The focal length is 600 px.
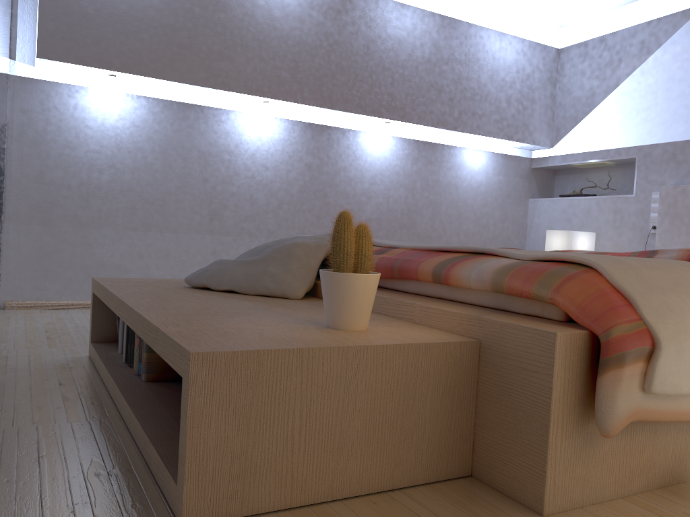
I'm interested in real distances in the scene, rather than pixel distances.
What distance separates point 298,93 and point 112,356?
237 cm

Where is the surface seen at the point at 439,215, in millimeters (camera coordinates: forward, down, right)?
(4787, -348, 758)

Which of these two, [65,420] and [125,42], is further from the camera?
[125,42]

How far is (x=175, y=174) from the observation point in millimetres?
3771

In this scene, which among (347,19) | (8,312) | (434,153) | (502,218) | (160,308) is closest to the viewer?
(160,308)

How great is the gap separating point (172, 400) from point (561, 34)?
15.4 feet

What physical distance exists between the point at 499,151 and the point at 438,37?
3.76ft

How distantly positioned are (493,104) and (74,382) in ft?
12.5

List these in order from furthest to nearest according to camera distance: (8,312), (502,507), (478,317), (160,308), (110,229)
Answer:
(110,229), (8,312), (160,308), (478,317), (502,507)

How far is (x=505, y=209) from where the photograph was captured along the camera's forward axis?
512 cm

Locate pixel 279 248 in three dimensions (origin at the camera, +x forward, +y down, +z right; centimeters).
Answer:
(205, -4, -22)

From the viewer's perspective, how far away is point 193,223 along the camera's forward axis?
384 centimetres

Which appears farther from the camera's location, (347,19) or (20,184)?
(347,19)

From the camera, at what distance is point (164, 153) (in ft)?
12.2

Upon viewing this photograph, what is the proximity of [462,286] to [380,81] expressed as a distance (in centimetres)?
298

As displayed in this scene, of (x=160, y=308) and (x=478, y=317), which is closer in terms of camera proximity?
(x=478, y=317)

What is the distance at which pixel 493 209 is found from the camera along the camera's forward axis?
16.6 ft

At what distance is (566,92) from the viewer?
16.2 feet

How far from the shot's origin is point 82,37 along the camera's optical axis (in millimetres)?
3270

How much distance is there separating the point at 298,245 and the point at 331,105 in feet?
7.24

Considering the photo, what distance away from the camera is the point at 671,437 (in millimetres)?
1336

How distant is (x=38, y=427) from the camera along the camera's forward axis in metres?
1.48

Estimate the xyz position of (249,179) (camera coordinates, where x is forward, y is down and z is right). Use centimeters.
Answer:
(401, -53, -64)
